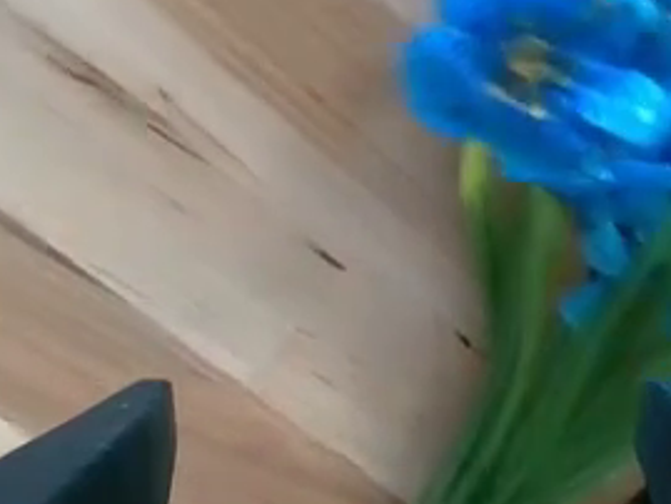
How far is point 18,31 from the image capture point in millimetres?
168

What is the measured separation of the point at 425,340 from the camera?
198mm

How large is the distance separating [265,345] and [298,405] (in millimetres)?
18

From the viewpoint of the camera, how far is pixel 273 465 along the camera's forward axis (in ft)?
0.683

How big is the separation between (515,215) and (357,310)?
0.043 metres

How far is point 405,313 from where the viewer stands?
0.195m

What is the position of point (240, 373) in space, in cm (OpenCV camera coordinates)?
(-2.3, 3.0, 19.8)

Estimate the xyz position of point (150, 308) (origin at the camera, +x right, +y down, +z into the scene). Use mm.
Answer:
(-43, 13, 191)

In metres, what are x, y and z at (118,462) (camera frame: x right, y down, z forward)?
(-0.023, 0.022, 0.084)

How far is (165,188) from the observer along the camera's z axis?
18.1 cm

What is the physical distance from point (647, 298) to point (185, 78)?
10.5 centimetres

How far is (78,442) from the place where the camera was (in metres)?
0.083

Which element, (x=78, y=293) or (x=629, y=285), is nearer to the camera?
(x=629, y=285)

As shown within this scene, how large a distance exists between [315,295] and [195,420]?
4.5 cm

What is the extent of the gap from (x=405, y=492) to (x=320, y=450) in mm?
27

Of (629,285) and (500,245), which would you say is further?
(500,245)

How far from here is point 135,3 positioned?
0.168m

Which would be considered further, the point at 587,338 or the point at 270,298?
the point at 270,298

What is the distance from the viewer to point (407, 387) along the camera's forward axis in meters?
0.202

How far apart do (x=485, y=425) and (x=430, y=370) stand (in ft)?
0.062

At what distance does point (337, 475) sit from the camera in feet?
0.691
